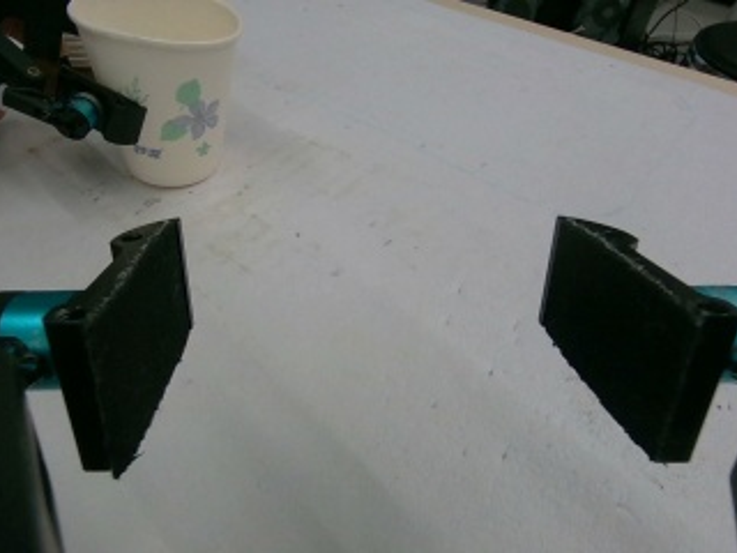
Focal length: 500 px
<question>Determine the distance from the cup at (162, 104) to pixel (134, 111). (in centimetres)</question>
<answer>1.3 cm</answer>
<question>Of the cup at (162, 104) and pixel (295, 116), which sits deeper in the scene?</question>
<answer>pixel (295, 116)</answer>
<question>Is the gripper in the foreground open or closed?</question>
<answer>The gripper is open.</answer>
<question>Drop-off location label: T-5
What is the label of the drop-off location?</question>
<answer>T-5</answer>
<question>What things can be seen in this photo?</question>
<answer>Paper cup, black gripper jaws, another gripper's tip, white table surface</answer>
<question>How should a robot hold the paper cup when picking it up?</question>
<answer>Gently by the sides, without crushing it</answer>
